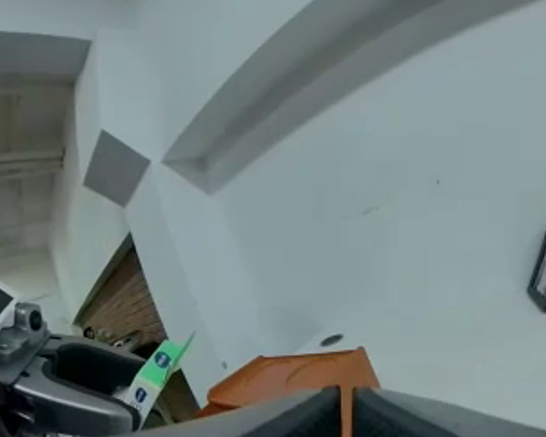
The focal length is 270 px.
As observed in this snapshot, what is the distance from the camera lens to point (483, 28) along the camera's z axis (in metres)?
0.463

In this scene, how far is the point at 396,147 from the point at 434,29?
32.3cm

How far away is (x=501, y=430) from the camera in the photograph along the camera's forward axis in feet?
0.132

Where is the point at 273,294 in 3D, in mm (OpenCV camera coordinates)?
(-6, 283, 1010)

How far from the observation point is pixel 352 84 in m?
0.712

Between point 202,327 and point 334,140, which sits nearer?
point 334,140

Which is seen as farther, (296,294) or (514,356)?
(296,294)

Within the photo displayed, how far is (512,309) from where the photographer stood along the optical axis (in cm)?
39.3

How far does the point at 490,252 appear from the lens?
0.496 meters

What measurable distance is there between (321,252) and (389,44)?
0.627 meters

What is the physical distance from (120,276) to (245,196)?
1.982 m

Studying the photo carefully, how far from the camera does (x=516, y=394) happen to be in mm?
207

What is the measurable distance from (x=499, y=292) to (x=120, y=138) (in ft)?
4.416

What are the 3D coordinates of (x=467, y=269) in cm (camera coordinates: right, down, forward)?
(45.7, 11.5, 53.6)

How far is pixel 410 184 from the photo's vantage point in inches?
24.52

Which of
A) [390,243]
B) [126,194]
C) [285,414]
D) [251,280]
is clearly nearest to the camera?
[285,414]

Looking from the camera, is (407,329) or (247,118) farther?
(247,118)

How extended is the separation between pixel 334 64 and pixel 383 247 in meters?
0.549

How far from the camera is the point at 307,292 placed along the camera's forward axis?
89.0 cm

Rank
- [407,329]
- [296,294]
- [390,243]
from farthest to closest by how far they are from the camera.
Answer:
[296,294]
[390,243]
[407,329]

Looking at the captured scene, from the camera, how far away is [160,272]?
1.203 m

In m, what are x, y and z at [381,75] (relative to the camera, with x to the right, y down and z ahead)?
(0.268, -0.388, 0.652)

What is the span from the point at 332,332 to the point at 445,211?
48.3 cm
